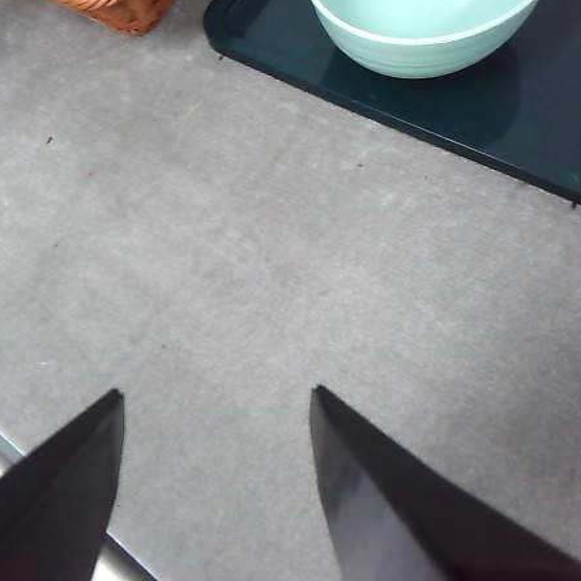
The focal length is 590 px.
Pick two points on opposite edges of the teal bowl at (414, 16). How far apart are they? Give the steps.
Actual size ≈ 9.5 cm
Opposite edges: (319, 16), (528, 16)
Size in pixels = 528 - 319 = 209 px
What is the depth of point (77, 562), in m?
0.094
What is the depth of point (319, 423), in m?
0.110
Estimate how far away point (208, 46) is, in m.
0.380
